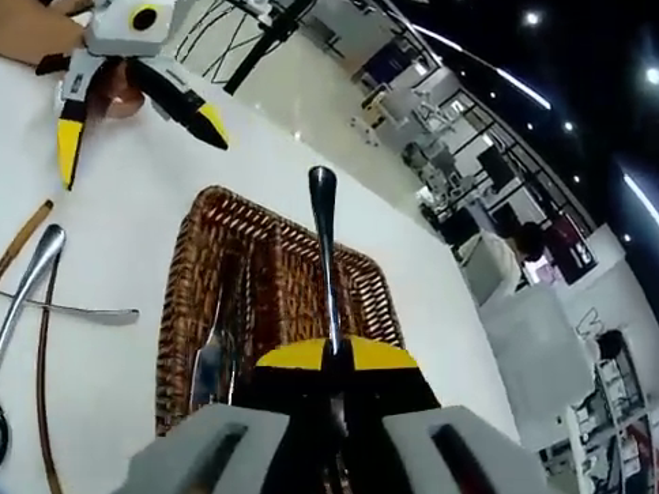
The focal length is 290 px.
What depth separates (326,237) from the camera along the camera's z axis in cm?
12.5

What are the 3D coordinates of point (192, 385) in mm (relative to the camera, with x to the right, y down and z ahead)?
(-99, 105, 176)

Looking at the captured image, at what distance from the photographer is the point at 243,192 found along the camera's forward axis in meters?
0.347

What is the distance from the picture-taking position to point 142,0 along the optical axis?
124 mm

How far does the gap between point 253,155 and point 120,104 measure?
0.718 ft

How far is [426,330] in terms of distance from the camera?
49.2 cm

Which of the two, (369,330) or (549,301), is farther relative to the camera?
(549,301)

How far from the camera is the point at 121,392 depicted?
140 millimetres

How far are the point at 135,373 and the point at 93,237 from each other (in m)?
0.112

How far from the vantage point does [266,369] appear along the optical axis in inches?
3.42

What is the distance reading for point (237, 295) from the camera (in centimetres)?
25.5

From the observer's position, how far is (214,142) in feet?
0.774

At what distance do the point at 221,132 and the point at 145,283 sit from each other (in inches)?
5.82

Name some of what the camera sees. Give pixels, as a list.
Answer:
- metal utensil (324, 259)

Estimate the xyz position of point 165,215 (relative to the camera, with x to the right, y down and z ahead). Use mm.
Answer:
(-159, -26, 245)

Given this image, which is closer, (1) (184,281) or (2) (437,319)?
(1) (184,281)

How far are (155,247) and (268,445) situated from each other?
0.223 m

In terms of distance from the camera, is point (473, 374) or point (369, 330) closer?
point (369, 330)
